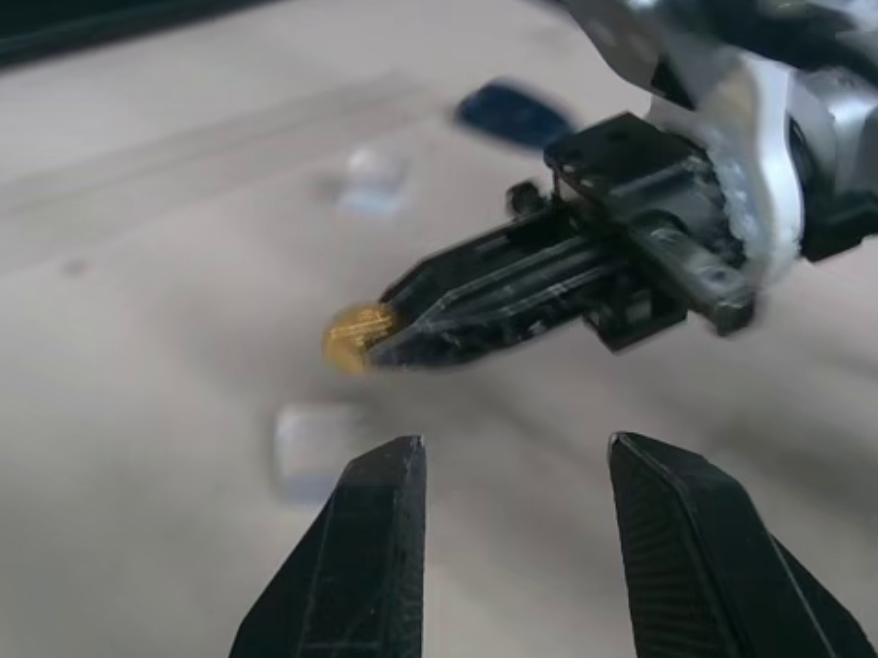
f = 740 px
In real life, the small gold coin is about 0.9 inches long.
From the image, the width of the small gold coin is estimated at 0.5 inches.
The z-distance from the camera to the small gold coin is 8.0 inches.
